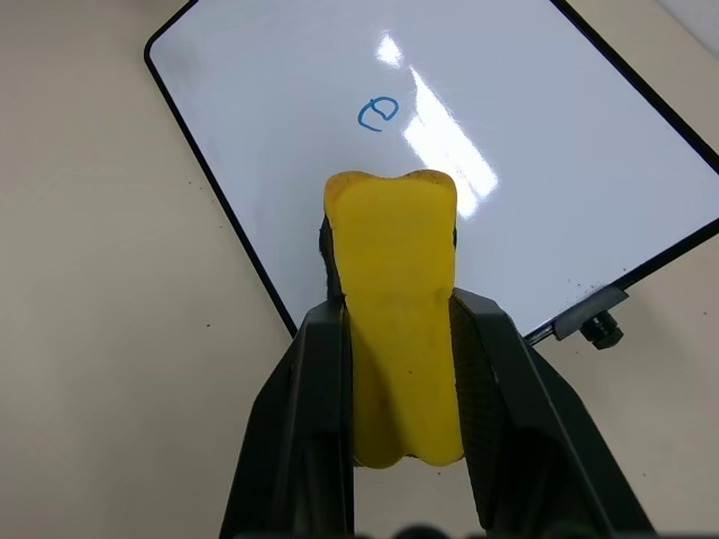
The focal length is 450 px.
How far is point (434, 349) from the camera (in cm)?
9.3
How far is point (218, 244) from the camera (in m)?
0.257
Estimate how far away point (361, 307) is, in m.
0.095
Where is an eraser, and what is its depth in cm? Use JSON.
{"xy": [394, 303], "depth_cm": 9.4}
